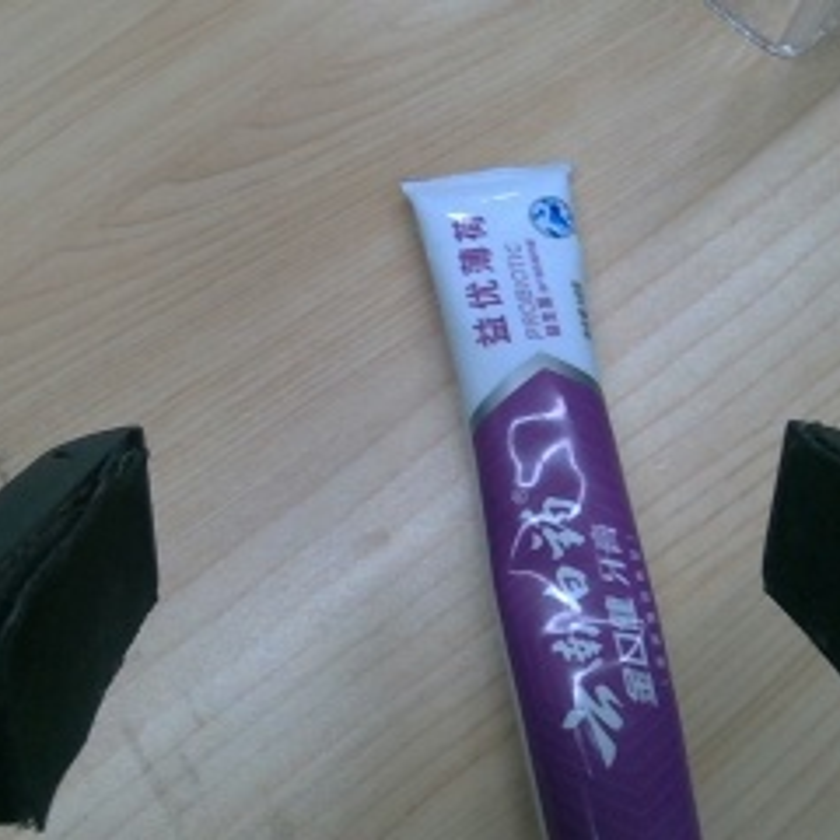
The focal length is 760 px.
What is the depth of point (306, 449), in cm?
19.8
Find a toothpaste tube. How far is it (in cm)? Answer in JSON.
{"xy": [579, 617], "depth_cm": 15.7}
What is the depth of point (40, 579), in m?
0.070
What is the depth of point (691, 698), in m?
0.170
